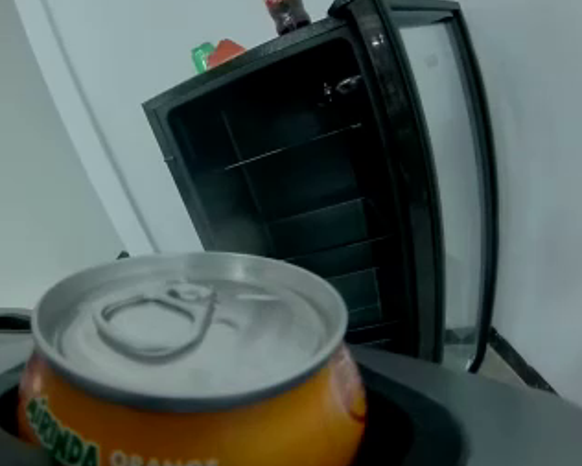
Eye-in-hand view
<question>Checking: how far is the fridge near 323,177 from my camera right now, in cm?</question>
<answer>Its depth is about 76.3 centimeters.</answer>
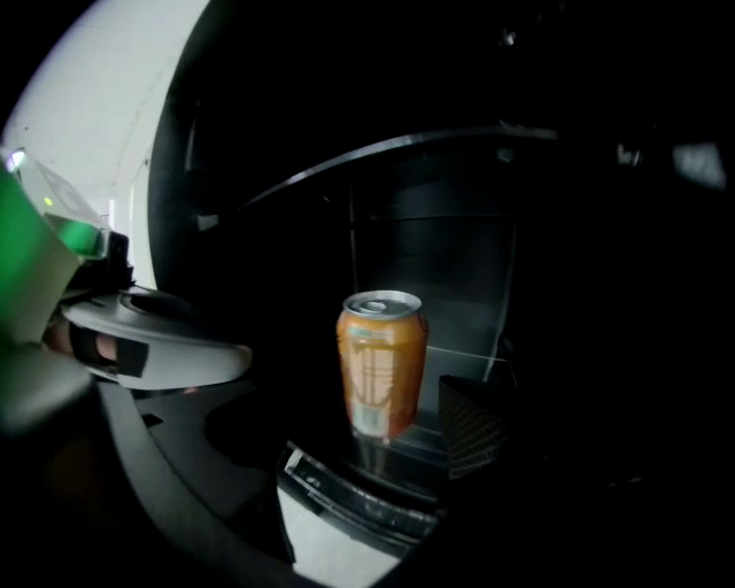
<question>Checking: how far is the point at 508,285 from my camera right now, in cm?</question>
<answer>Its depth is about 21.0 centimeters.</answer>
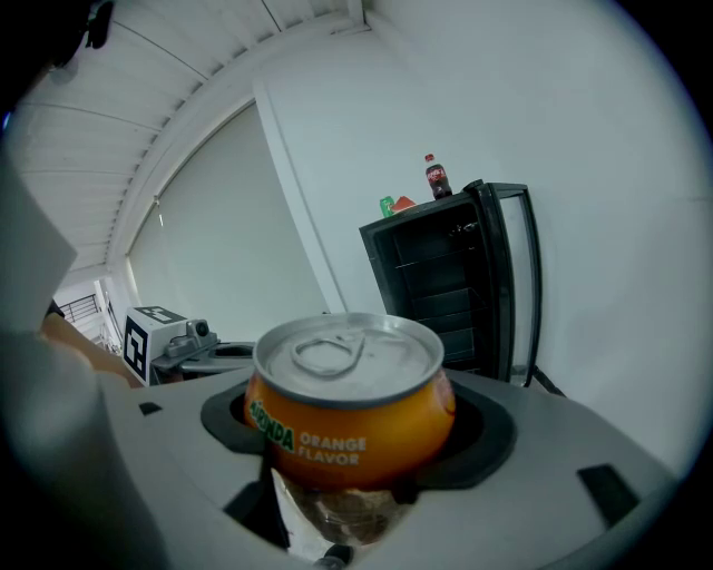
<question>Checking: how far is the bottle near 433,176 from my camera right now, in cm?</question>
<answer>Its depth is about 46.6 centimeters.</answer>
